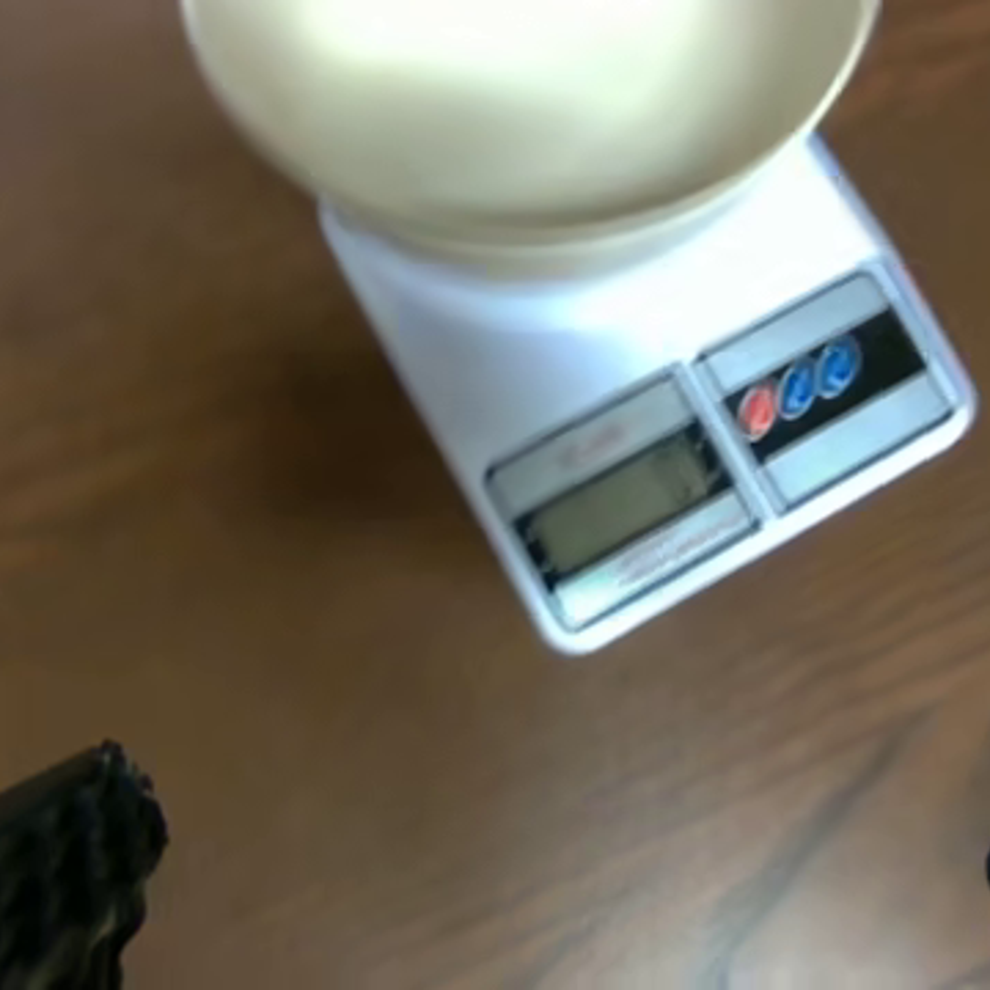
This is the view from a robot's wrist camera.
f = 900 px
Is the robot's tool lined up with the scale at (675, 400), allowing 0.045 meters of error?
Yes.

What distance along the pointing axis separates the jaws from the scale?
0.18 meters.

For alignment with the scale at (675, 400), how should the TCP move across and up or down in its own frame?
Right 0.03 meters, then down 0.02 meters.

